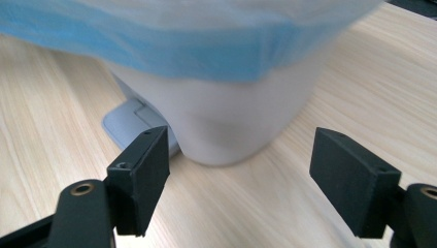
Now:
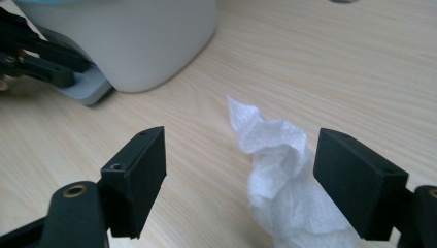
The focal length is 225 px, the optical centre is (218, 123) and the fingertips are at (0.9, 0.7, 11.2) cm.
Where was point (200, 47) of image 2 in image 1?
[293, 114]
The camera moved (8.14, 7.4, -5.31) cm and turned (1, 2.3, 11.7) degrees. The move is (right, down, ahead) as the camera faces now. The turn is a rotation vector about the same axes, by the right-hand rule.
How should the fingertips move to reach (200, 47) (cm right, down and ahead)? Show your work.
Same point in image 1: (293, 114)
Lens distortion: small
Without the rotation = (293, 114) rotated by (-1, -2.3, -11.7) degrees = (280, 104)
Shift in x = 280 - 200 = 80 px
Pixels from centre = 280 - 218 = 62 px
Depth = (focal length * move right - pixels from centre * move ahead) / shift = (225 * 8.14 - 62 * (-5.31)) / 80 = (1831.5 - (-329.22)) / 80 = 2160.72 / 80 = 27.0 cm
Right of the camera: about -2.1 cm
Down from the camera: about -9.3 cm
Offset = (right, down, depth) - fingertips = (-2.1, -9.3, 27.0) - (0.9, 0.7, 11.2) = (-3.0, -10.0, 15.8) cm
If I closed now, would that point be between the fingertips? no
